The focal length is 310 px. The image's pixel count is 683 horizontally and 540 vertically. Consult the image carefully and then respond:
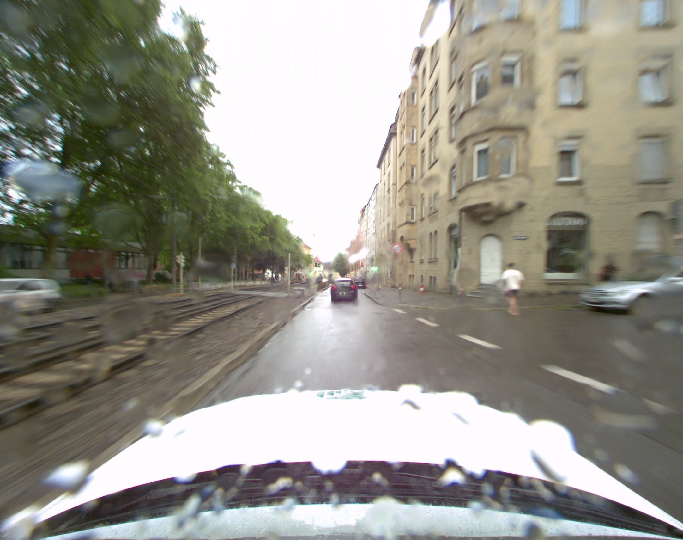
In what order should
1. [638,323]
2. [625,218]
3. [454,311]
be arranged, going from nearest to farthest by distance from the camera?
[638,323] < [454,311] < [625,218]

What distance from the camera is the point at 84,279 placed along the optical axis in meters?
27.4

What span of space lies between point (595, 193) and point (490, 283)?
19.2ft

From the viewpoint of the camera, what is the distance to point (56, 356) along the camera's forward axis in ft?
20.7

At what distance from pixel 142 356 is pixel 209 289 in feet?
84.5

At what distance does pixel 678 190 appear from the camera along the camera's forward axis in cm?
1380

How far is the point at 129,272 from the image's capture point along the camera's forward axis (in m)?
36.4

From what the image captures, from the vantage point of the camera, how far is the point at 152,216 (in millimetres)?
27652

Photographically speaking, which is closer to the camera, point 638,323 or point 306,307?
point 638,323

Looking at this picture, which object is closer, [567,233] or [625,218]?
[625,218]

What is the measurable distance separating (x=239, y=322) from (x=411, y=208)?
879 inches

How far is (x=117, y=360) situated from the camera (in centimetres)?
626

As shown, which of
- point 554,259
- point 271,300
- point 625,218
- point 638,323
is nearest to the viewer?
point 638,323

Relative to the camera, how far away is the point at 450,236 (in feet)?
62.2

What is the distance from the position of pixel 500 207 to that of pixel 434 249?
25.4 ft

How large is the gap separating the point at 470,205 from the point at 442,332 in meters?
8.20

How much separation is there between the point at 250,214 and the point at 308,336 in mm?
41148

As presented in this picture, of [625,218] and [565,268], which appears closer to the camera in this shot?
[625,218]

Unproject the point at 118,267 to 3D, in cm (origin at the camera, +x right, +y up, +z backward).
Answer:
(-2701, 24, -3673)

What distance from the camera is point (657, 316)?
8917 mm

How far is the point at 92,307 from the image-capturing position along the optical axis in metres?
13.4

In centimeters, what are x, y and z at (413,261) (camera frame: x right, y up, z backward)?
(628, 73, -2706)

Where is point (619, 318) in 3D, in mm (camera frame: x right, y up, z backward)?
(7936, -1367, -8863)
